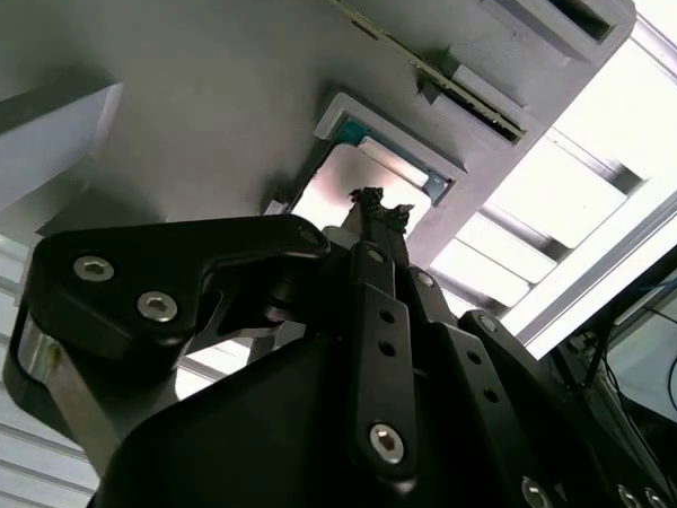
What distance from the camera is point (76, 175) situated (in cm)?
18.1

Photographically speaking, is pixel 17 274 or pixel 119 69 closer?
pixel 119 69

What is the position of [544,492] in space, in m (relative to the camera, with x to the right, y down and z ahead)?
(0.031, 0.036, 0.066)

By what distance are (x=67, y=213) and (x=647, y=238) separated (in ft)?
0.791

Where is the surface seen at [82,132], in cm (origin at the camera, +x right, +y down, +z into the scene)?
(-9.0, -4.3, 15.7)

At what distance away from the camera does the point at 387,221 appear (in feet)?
0.504

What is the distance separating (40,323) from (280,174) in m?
0.118

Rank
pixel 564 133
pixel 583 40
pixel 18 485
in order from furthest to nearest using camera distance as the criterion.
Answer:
pixel 18 485, pixel 564 133, pixel 583 40

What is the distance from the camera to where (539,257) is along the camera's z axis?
0.673 feet

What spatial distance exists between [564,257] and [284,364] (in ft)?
0.559

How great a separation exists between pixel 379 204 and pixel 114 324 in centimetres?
11.0

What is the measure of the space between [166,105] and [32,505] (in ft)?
1.087

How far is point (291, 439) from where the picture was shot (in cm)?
6.6

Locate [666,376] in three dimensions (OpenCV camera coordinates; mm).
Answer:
(901, 337, 1217)

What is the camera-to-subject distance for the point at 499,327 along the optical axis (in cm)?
11.8

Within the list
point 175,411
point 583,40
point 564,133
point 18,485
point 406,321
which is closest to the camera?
point 175,411

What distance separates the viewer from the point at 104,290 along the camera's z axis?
7.2cm

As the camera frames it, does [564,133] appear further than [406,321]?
Yes

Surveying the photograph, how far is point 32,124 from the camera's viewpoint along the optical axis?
12.2 cm

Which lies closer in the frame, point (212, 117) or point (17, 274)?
point (212, 117)

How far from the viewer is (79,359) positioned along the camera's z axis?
70mm

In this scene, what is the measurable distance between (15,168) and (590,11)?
169mm

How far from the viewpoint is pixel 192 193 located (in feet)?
0.605
